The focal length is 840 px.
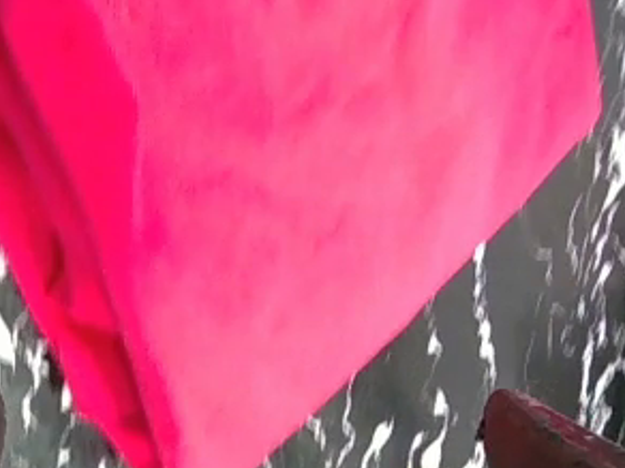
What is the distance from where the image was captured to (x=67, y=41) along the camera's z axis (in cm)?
16.5

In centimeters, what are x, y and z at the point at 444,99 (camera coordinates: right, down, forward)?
(4.0, -4.1, 26.3)

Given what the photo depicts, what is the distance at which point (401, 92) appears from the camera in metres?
0.250

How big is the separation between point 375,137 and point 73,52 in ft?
0.341

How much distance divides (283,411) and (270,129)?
8.8 cm

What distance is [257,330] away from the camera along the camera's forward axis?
8.97 inches

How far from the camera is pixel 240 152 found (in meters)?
0.210

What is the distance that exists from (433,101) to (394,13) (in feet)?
0.108

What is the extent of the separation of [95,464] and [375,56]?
14.6 centimetres

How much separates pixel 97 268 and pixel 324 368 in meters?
0.091

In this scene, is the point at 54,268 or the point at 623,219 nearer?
the point at 54,268

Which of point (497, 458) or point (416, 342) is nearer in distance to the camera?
point (497, 458)

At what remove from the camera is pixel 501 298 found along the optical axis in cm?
39.7

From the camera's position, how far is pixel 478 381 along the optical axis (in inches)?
15.76

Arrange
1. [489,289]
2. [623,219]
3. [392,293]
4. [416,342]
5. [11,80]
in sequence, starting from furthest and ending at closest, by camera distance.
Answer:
[623,219] → [489,289] → [416,342] → [392,293] → [11,80]

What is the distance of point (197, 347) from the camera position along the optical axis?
0.212 m

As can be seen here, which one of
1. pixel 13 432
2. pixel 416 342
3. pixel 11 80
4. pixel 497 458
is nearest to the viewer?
pixel 497 458

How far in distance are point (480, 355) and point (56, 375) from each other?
0.225 meters

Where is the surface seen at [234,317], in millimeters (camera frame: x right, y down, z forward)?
(-21, 22, 220)

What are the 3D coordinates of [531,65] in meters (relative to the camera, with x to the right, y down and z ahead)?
(0.078, -0.060, 0.308)

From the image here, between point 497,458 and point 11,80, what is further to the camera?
point 11,80

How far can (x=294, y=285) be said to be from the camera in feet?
0.771

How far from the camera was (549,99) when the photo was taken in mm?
325
